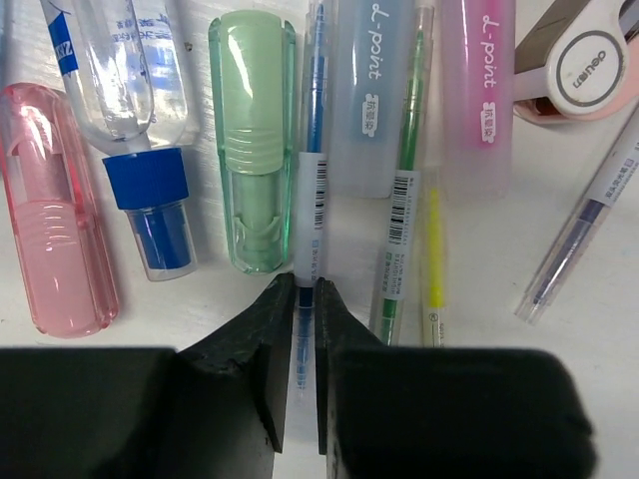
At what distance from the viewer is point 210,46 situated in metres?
0.120

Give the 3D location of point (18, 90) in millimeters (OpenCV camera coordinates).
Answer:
(-95, -48, 122)

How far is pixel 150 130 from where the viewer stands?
4.54 inches

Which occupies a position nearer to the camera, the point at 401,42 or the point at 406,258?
the point at 401,42

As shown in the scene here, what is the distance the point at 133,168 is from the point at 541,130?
14.3 cm

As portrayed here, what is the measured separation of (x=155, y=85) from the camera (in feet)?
0.374

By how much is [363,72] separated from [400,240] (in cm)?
6.0

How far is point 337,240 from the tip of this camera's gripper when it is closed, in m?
0.022

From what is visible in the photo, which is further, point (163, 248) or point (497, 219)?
point (497, 219)

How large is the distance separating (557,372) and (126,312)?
0.151m

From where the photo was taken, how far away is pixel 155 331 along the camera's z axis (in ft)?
0.502

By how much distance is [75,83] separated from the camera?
107 millimetres

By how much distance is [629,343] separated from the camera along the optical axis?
17.2 centimetres

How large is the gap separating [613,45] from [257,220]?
4.79 inches

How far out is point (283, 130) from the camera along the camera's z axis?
130 mm

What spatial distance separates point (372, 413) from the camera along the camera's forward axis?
0.030 metres

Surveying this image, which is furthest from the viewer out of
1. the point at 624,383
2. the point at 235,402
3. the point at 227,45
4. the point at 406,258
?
the point at 624,383

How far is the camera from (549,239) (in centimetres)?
15.7

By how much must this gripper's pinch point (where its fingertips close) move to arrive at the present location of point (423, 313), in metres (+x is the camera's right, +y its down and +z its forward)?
(0.048, 0.012, 0.010)

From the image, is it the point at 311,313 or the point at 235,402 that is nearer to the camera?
the point at 235,402

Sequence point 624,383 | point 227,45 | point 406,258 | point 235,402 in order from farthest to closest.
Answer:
point 624,383 > point 406,258 > point 227,45 > point 235,402

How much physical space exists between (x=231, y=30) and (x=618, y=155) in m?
0.145

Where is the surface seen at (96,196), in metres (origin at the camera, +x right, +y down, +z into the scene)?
(-0.079, -0.017, 0.138)

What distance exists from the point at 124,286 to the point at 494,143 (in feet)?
0.470

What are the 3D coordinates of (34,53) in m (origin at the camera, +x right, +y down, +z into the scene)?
(-0.092, -0.061, 0.126)

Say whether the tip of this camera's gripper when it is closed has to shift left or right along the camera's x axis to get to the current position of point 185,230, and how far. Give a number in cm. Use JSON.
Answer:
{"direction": "left", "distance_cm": 3.8}

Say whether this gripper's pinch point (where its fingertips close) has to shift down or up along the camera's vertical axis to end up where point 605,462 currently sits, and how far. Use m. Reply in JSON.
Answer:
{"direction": "down", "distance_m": 0.089}
